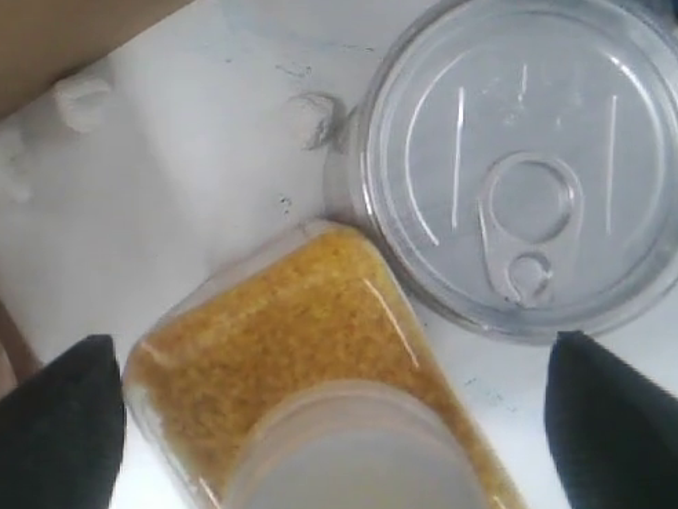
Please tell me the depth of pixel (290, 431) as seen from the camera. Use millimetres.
103 millimetres

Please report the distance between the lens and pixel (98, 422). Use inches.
4.2 inches

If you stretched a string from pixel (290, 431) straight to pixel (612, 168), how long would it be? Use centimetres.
8.6 centimetres

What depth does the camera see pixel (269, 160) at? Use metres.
0.248 metres

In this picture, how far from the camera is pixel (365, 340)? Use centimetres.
12.8 centimetres

